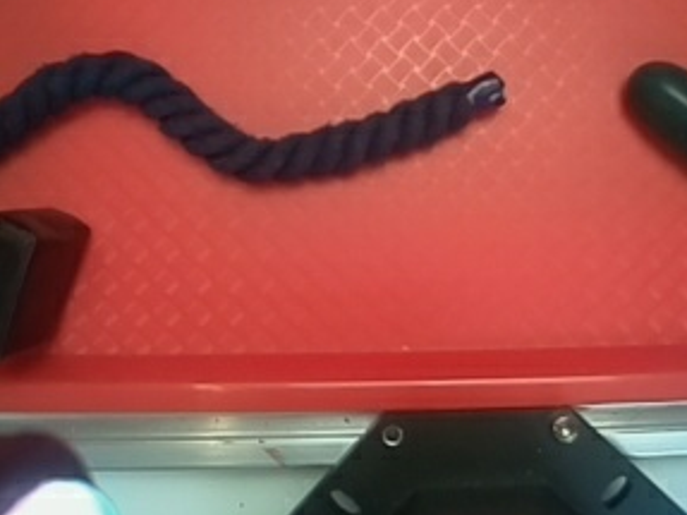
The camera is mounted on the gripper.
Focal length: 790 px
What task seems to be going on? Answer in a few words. Possibly reaching for a rope
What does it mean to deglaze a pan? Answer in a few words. Loosening browned bits with liquid
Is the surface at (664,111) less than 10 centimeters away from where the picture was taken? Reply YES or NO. NO
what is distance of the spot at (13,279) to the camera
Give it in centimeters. 25.7 centimeters
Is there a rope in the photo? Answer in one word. Yes
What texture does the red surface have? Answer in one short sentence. It has a raised crisscross, woven-looking texture.
